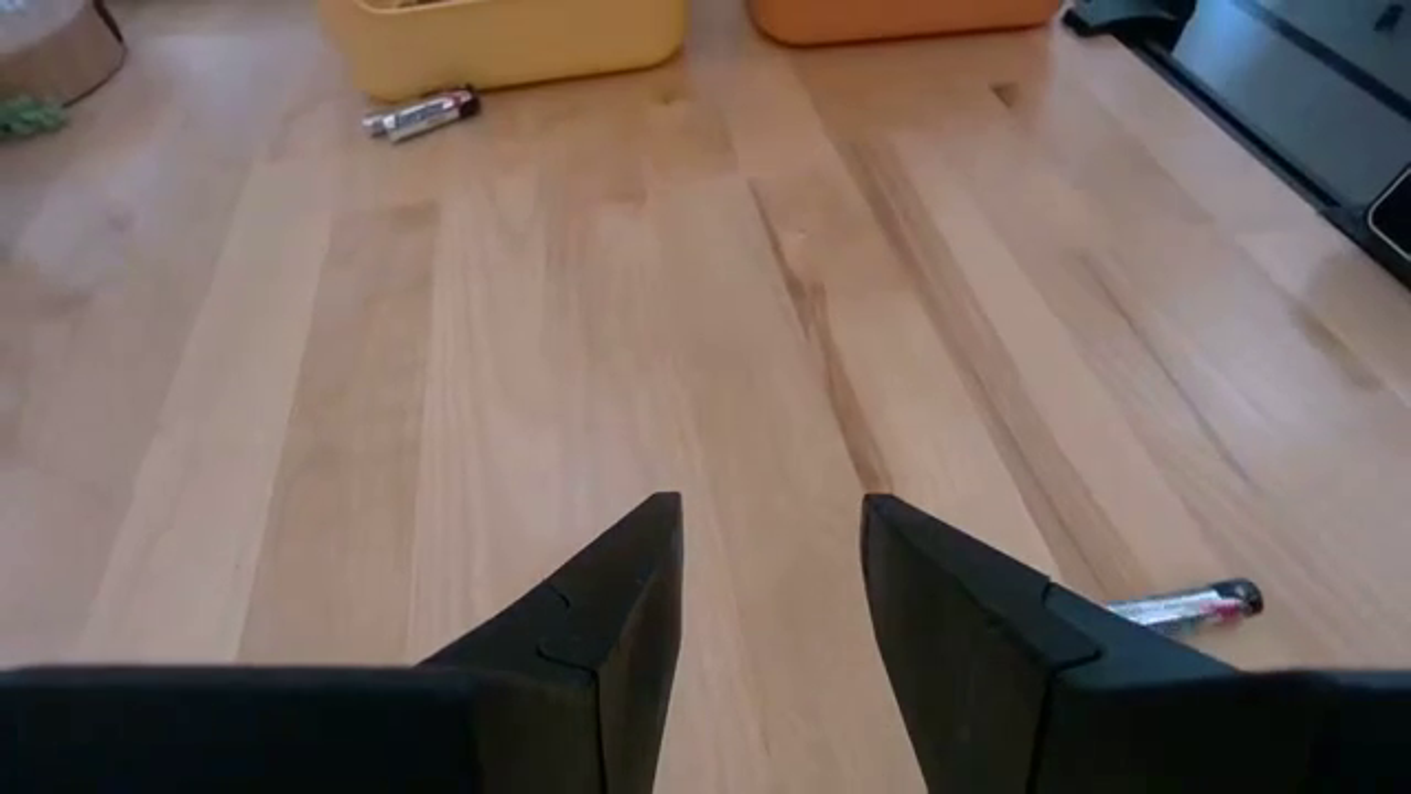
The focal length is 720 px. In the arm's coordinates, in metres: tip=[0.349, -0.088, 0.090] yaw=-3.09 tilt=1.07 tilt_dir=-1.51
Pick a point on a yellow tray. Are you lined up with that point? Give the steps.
Yellow tray: at (505, 36)
Where the gripper would land if lowered straight down: (761, 728)
Offset right in the picture: about -0.116 m
Offset up in the picture: about 0.316 m
Picture right, in the arm's axes = (cos(yaw), sin(yaw)) = (cos(-3.09), sin(-3.09)) = (-0.999, -0.052)
Picture up, in the arm's axes = (-sin(yaw), cos(yaw)) = (0.052, -0.999)
Move = offset right * picture right + offset up * picture up = -0.116 * (-0.999, -0.052) + 0.316 * (0.052, -0.999) = (0.132, -0.310) m
Target = tip + move = (0.349, -0.088) + (0.132, -0.310) = (0.481, -0.398) m
Length of the move = sqrt(0.132^2 + (-0.310)^2) = 0.337 m
Lined up (within 0.02 m)? 0.337 >= 0.02, so no
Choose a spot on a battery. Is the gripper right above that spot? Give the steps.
Battery: at (1185, 605)
Where the gripper would land if lowered straight down: (761, 728)
Offset right in the picture: about 0.118 m
Offset up in the picture: about 0.029 m
Picture right, in the arm's axes = (cos(yaw), sin(yaw)) = (cos(-3.09), sin(-3.09)) = (-0.999, -0.052)
Picture up, in the arm's axes = (-sin(yaw), cos(yaw)) = (0.052, -0.999)
Move = offset right * picture right + offset up * picture up = 0.118 * (-0.999, -0.052) + 0.029 * (0.052, -0.999) = (-0.116, -0.035) m
Target = tip + move = (0.349, -0.088) + (-0.116, -0.035) = (0.233, -0.123) m
Length of the move = sqrt((-0.116)^2 + (-0.035)^2) = 0.121 m
Lined up (within 0.02 m)? 0.121 >= 0.02, so no
